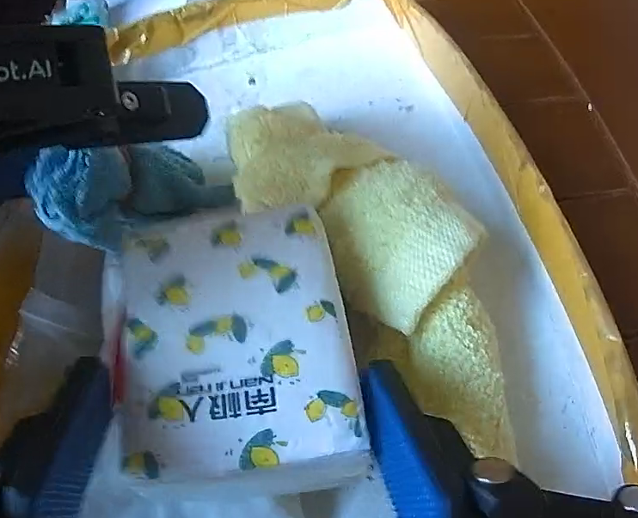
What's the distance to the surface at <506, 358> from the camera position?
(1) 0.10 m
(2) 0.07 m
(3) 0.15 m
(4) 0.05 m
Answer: 3
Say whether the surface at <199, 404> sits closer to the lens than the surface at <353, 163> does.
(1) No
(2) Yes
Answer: 2
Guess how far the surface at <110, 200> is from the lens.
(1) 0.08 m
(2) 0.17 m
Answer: 2
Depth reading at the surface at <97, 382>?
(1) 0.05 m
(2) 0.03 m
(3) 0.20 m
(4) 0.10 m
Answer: 4
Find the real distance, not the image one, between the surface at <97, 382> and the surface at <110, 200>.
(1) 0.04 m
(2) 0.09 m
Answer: 2
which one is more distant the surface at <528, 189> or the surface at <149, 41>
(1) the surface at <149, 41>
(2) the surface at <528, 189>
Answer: 1
